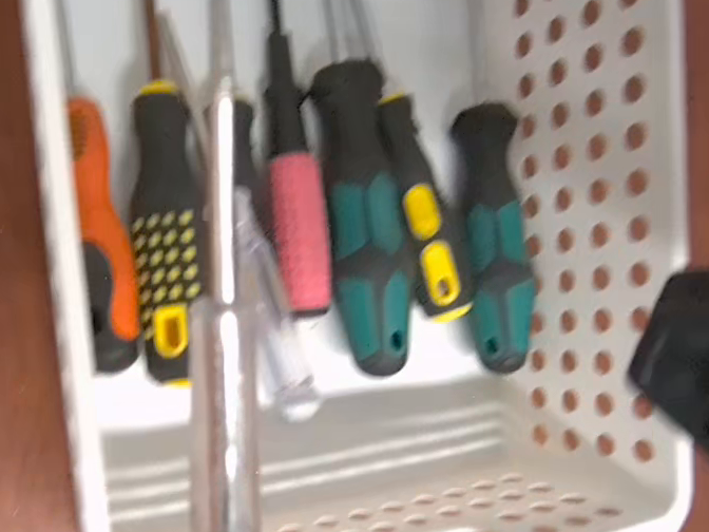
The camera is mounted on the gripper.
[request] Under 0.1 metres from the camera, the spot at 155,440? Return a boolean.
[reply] false
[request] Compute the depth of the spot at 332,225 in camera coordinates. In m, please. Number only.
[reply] 0.270
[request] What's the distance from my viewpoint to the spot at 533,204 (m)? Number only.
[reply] 0.321
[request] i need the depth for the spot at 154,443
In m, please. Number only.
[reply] 0.247
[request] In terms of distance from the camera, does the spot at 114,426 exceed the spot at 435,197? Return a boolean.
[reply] false
